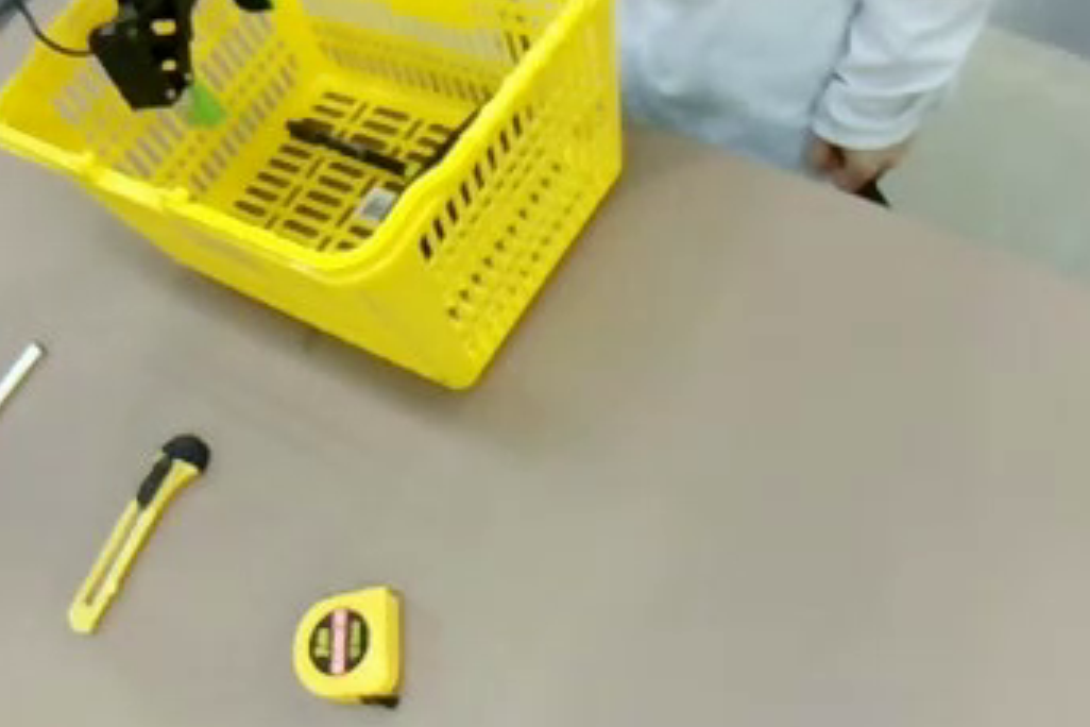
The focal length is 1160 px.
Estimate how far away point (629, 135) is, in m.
0.744
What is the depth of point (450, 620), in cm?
63.8
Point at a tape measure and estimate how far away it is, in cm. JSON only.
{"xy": [348, 636], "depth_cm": 62.6}
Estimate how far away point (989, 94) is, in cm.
179.0
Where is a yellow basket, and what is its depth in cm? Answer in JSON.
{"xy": [441, 27], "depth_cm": 71.6}
